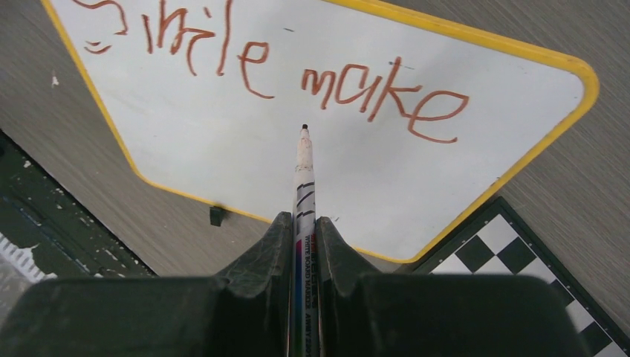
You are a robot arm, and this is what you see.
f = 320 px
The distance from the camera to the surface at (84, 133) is 41.9 centimeters.
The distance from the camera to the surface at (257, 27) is 19.5 centimeters.
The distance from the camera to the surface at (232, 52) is 21.3 centimeters.
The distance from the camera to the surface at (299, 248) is 12.1 centimeters.
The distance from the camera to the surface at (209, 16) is 19.7 centimeters.
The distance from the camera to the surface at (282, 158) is 29.0 centimeters.
